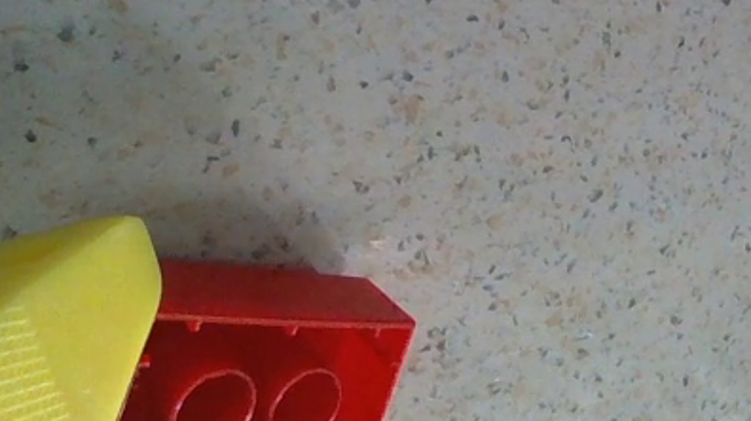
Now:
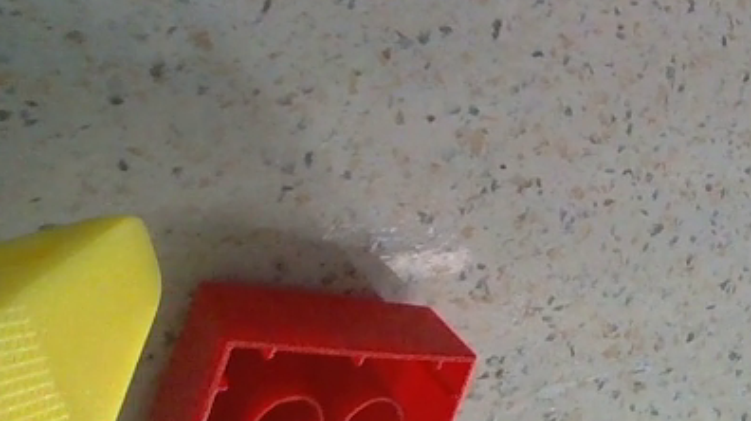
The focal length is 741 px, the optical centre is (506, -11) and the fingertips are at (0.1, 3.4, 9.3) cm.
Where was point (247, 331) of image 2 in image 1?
[170, 303]
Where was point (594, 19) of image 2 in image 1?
out of view
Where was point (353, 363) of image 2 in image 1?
[286, 333]
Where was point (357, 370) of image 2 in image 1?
[290, 340]
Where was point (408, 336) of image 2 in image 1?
[345, 306]
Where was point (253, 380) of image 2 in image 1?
[178, 354]
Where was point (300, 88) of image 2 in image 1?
[224, 53]
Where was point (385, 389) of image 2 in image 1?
[321, 360]
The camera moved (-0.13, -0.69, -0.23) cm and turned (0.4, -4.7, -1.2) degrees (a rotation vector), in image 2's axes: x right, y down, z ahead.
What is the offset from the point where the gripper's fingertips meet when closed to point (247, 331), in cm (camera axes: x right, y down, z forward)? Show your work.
Same point in image 1: (170, 303)
Lens distortion: small
With the camera's turn undone = (170, 303) rotated by (-0.4, 4.7, 1.2) degrees = (234, 292)
Parallax in y = 292 - 331 = -39 px
Pixels from centre = 292 - (-11) = 303 px
Depth = (focal length * move down - pixels from centre * move ahead) / parallax = (741 * (-0.69) - 303 * (-0.23)) / (-39) = (-511.29 - (-69.69)) / (-39) = -441.6 / (-39) = 11.3 cm
Right of the camera = (x - centre x) * depth / focal length = (247 - 506) * 11.3 / 741 = -3.9 cm
Down from the camera = (y - centre y) * depth / focal length = (331 - (-11)) * 11.3 / 741 = 5.2 cm
From the fingertips = (right, down, depth) - fingertips = (-3.9, 5.2, 11.3) - (0.1, 3.4, 9.3) = (-4.0, 1.8, 2.0) cm
Would closing now pinch that exact spot? no
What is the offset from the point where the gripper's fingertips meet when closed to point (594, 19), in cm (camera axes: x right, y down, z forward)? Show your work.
Same point in image 1: out of view, so can't triangulate
Depth by eye: about 17.1 cm
Right of the camera = (x - centre x) * depth / focal length = (594 - 506) * 17.1 / 741 = 2.0 cm
Down from the camera = (y - centre y) * depth / focal length = (19 - (-11)) * 17.1 / 741 = 0.7 cm
From the fingertips = (right, down, depth) - fingertips = (2.0, 0.7, 17.1) - (0.1, 3.4, 9.3) = (1.9, -2.7, 7.8) cm
Would closing now pinch that exact spot? no
